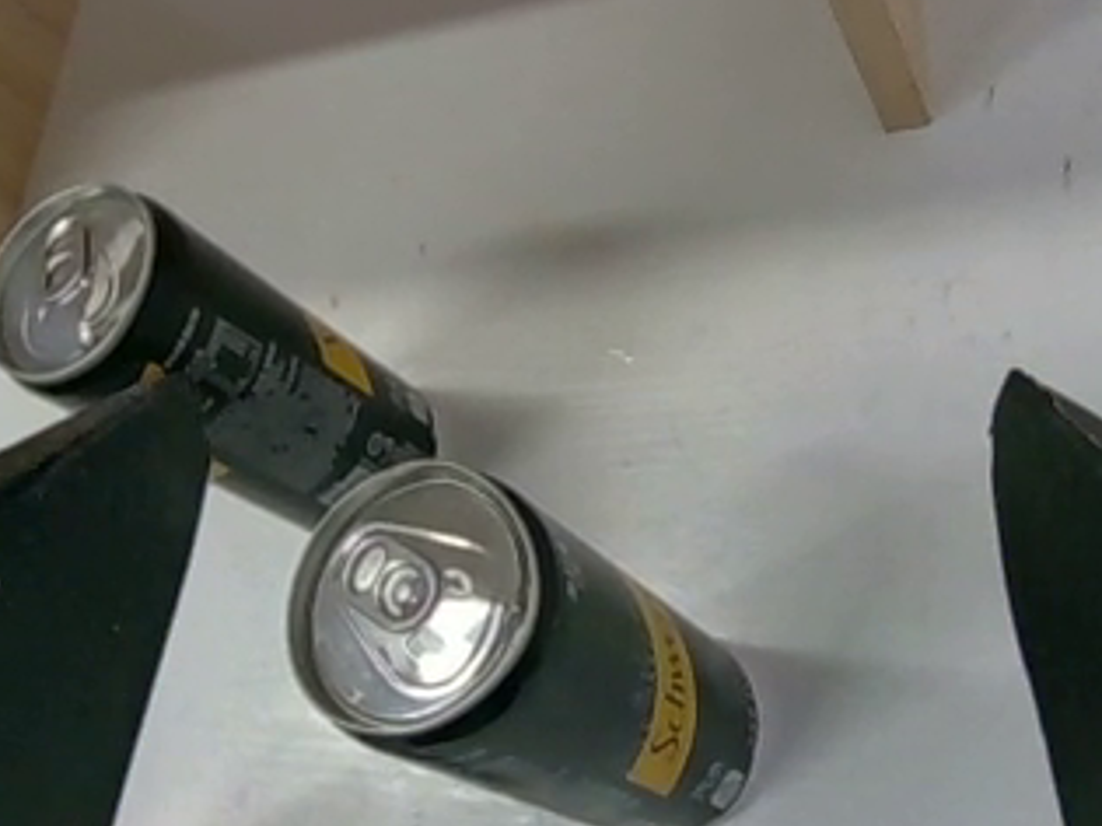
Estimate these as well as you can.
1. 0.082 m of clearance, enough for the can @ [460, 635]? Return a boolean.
True
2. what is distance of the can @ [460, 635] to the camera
Approximately 256 mm
